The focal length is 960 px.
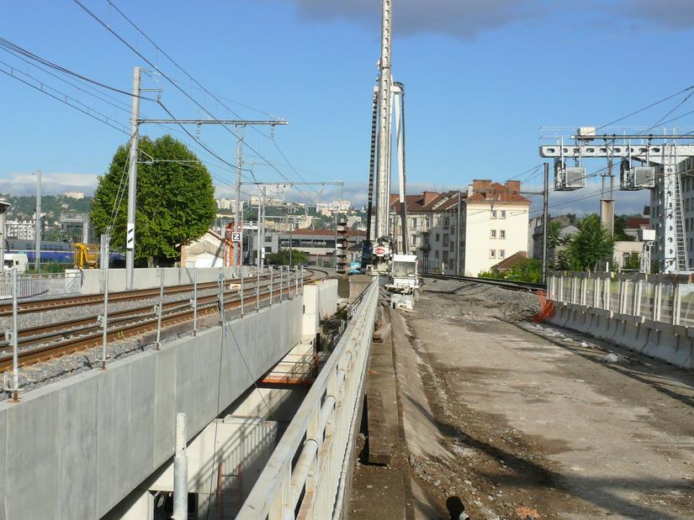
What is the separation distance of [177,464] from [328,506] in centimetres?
197

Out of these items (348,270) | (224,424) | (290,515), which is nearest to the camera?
(290,515)

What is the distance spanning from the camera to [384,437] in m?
11.3

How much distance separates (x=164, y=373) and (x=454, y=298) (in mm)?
48315

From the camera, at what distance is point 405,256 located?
179 feet

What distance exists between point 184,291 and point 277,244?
33858 millimetres

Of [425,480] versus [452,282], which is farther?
[452,282]

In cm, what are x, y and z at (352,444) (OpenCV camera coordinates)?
(5, 194, 998)

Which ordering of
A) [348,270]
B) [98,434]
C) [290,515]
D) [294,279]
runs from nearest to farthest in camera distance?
[290,515] < [98,434] < [294,279] < [348,270]

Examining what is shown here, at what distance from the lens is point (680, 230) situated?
43.5 metres

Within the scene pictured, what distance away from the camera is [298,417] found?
4.57m

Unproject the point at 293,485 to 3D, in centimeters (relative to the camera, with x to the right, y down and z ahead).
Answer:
(-22, 91, 381)

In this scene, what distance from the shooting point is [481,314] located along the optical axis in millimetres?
49693

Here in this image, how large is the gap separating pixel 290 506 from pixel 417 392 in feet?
57.8

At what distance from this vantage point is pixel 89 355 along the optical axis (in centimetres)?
1258

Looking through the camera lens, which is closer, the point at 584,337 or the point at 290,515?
the point at 290,515

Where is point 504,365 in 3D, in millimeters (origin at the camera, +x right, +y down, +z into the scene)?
(4517, 3058, 27744)

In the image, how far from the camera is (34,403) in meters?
8.02

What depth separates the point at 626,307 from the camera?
111 feet

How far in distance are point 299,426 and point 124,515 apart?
15061 millimetres

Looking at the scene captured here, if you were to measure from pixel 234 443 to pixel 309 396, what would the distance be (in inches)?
761

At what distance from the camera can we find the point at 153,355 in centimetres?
1242

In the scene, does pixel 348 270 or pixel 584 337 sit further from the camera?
pixel 348 270
